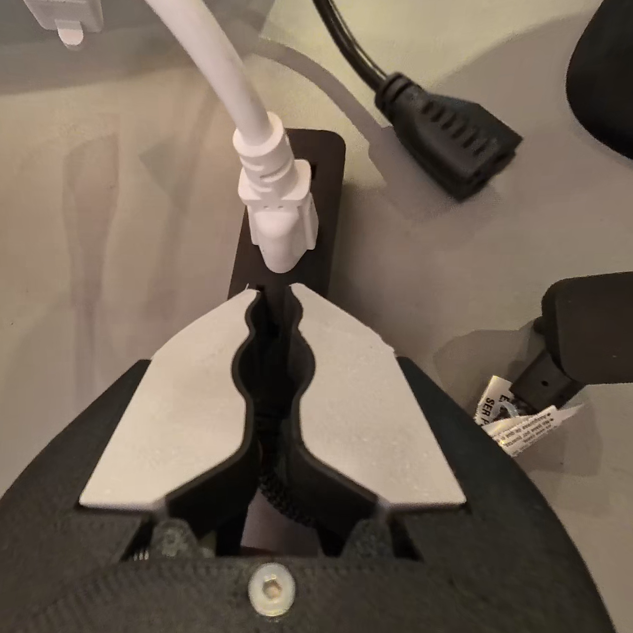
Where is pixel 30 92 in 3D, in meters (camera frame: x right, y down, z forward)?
(-0.163, -0.128, 0.201)

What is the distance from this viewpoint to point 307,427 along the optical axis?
0.248 feet

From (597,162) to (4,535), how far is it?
24.8cm

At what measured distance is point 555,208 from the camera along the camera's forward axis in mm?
186

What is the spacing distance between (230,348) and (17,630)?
0.208ft

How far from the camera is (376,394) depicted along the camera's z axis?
0.09m

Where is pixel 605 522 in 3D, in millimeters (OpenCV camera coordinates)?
(103, 75, 148)

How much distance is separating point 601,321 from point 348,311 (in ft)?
0.28

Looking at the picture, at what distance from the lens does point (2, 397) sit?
0.501ft

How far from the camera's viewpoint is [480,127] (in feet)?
0.56

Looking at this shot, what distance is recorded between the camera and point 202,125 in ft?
0.65

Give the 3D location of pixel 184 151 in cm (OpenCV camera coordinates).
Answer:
(-6.9, -8.5, 19.2)

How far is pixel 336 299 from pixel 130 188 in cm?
11.9

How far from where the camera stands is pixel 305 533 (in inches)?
5.60

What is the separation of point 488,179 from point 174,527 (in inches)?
7.34

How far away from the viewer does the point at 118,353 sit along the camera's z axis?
0.16m

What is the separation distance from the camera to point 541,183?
0.621ft

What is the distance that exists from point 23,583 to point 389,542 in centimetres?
5.3
